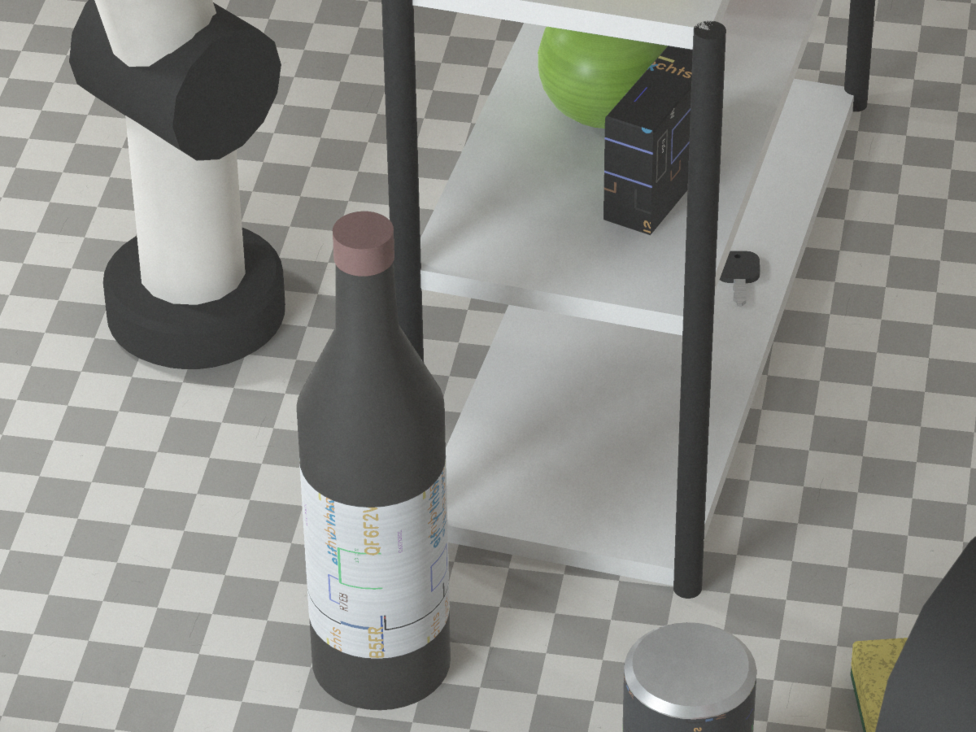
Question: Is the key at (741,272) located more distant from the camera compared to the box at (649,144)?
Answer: Yes.

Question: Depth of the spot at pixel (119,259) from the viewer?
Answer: About 2.10 m.

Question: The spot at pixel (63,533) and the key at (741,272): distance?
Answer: About 0.45 m.

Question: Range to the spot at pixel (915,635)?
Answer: About 0.93 m.

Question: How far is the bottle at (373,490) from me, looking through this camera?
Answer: About 1.75 m.

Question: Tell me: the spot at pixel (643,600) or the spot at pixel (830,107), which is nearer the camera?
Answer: The spot at pixel (643,600).

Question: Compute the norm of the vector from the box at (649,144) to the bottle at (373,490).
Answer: About 0.24 m.

